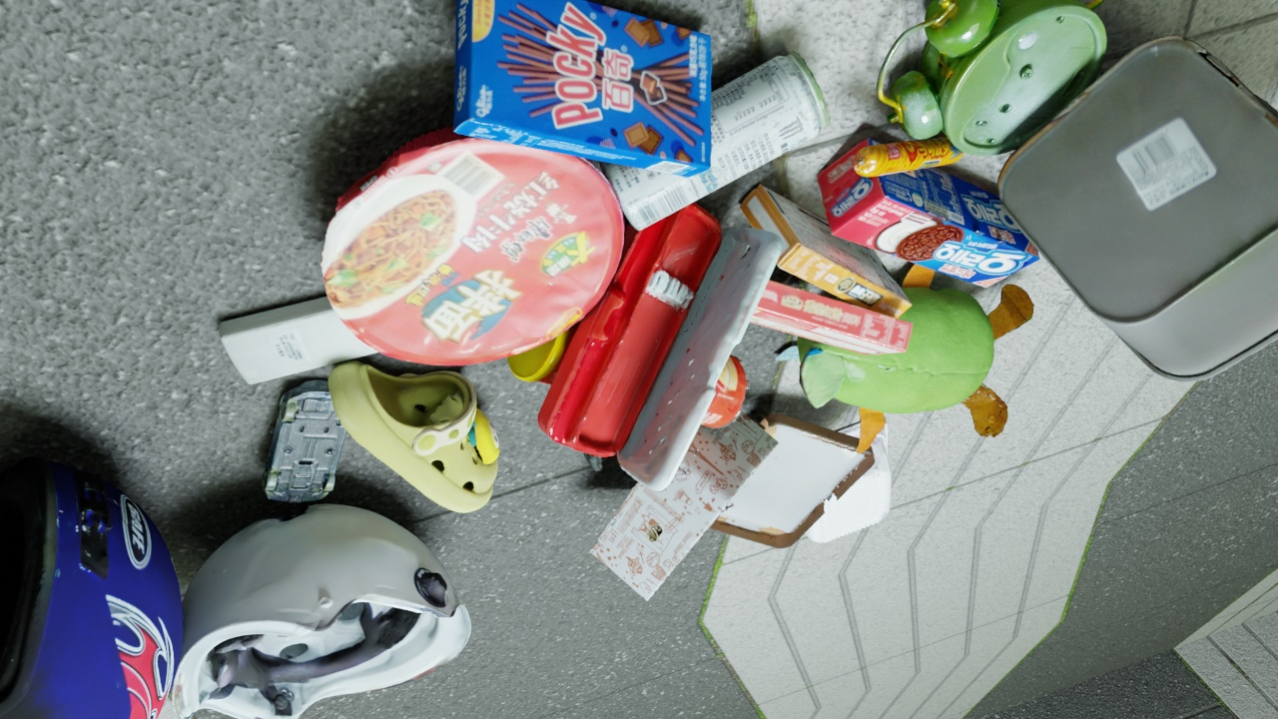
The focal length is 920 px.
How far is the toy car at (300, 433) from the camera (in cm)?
73.3
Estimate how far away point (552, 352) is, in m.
0.721
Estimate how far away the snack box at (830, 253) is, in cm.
72.0
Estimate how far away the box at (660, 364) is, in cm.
65.3
